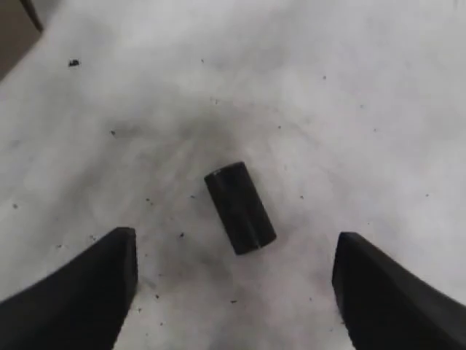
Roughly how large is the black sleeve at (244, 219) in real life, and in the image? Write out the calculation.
True size ≈ 3.5 cm
Edges: (221, 167), (258, 249)
Size in the image = √((258 - 221)² + (249 - 167)²) = 90 px
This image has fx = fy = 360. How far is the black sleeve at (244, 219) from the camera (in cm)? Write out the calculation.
Distance from the camera = focal length · true size / size in the image = 360 · 3.5 / 90 = 14.0 cm
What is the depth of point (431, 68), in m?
0.178
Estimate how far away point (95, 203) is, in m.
0.140
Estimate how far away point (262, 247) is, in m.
0.143
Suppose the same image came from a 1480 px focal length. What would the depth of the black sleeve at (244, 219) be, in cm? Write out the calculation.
Distance from the camera = focal length · true size / size in the image = 1480 · 3.5 / 90 = 57.6 cm
